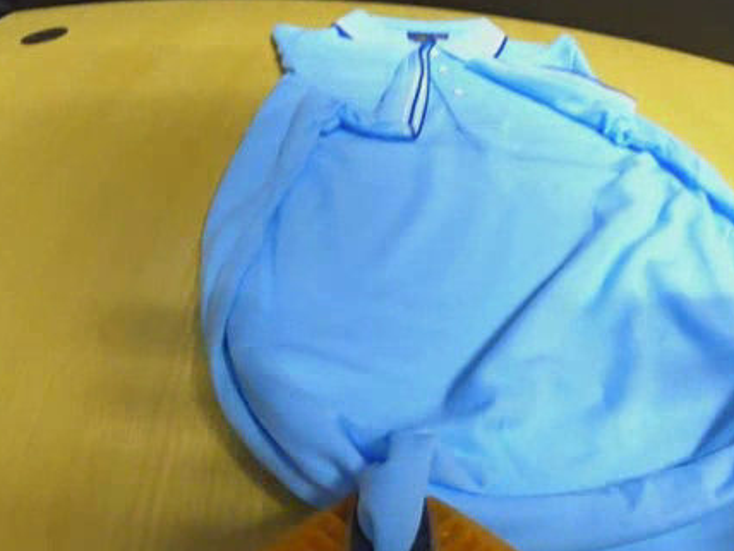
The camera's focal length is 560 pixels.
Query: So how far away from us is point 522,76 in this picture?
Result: 0.385 m
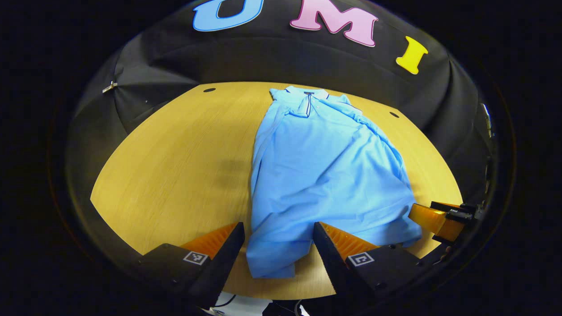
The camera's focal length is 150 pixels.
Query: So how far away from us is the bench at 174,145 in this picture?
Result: 0.234 m
